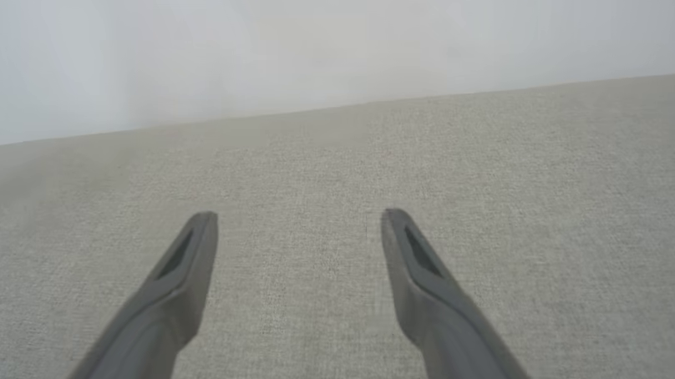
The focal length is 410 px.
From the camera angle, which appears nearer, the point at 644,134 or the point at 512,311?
the point at 512,311

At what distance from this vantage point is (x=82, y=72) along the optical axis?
62.4 cm

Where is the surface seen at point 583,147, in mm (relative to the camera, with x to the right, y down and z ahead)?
(183, -32, 313)

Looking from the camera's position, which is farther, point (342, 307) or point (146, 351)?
point (342, 307)

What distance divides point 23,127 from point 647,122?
88.3 cm

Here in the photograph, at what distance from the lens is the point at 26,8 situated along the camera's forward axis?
578 millimetres

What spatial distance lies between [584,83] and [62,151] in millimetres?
575

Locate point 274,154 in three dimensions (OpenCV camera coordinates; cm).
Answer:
(-5.7, -3.2, 36.7)

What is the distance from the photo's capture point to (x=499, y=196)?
278 mm

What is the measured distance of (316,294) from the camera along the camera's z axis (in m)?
0.231

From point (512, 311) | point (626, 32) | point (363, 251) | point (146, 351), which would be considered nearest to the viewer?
point (146, 351)

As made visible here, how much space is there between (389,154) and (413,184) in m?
0.048

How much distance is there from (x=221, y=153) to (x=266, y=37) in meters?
0.259

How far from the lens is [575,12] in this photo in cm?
52.2

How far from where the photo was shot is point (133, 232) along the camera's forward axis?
29.8 centimetres

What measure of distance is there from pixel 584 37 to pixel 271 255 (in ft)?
1.673

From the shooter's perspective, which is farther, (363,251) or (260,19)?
(260,19)

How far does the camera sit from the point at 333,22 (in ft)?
1.822

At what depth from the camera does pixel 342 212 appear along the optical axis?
11.22 inches

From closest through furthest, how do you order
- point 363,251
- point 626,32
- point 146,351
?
point 146,351 → point 363,251 → point 626,32

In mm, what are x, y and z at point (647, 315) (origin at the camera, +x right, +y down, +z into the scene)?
(150, 61, 197)

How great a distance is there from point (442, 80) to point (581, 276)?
0.417 meters

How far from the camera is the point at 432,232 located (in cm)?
25.8
